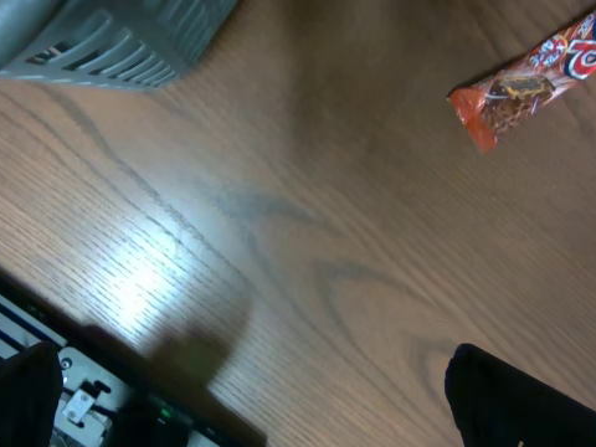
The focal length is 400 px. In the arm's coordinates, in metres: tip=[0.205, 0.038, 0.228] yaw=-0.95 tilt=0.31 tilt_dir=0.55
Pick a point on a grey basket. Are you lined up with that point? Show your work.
Grey basket: pixel (113, 44)
Spot straight below the gripper: (245, 223)
Error right in the image ≈ -0.049 m
Error up in the image ≈ 0.090 m
Image right, in the arm's axes = (cos(yaw), sin(yaw)) = (cos(-0.95), sin(-0.95)) = (0.582, -0.813)
Image up, in the arm's axes = (-sin(yaw), cos(yaw)) = (0.813, 0.582)
Move = error right × image right + error up × image up = -0.049 × (0.582, -0.813) + 0.090 × (0.813, 0.582) = (0.045, 0.092) m
Target = tip + move = (0.205, 0.038) + (0.045, 0.092) = (0.250, 0.130) m
Length of the move = √(0.045² + 0.092²) = 0.102 m
Lined up (within 0.02 m)? 0.102 ≥ 0.02, so no
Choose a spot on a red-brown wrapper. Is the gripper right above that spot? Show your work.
Red-brown wrapper: pixel (493, 104)
Spot straight below the gripper: (245, 223)
Error right in the image ≈ 0.188 m
Error up in the image ≈ 0.096 m
Image right, in the arm's axes = (cos(yaw), sin(yaw)) = (cos(-0.95), sin(-0.95)) = (0.582, -0.813)
Image up, in the arm's axes = (-sin(yaw), cos(yaw)) = (0.813, 0.582)
Move = error right × image right + error up × image up = 0.188 × (0.582, -0.813) + 0.096 × (0.813, 0.582) = (0.187, -0.097) m
Target = tip + move = (0.205, 0.038) + (0.187, -0.097) = (0.392, -0.059) m
Length of the move = √(0.187² + (-0.097)²) = 0.211 m
Lined up (within 0.02 m)? 0.211 ≥ 0.02, so no
